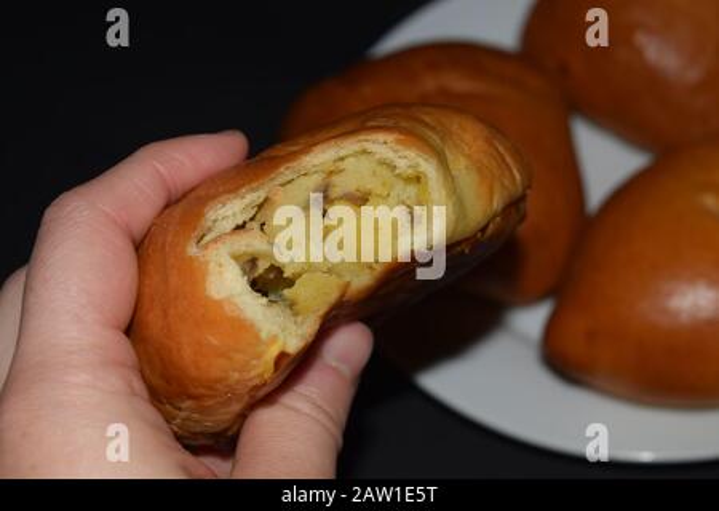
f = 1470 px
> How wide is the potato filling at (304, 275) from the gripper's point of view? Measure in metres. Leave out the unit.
0.03
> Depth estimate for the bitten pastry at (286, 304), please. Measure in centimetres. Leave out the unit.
34
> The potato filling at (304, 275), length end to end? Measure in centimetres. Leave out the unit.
6
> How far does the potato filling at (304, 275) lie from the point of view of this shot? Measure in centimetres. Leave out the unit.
34
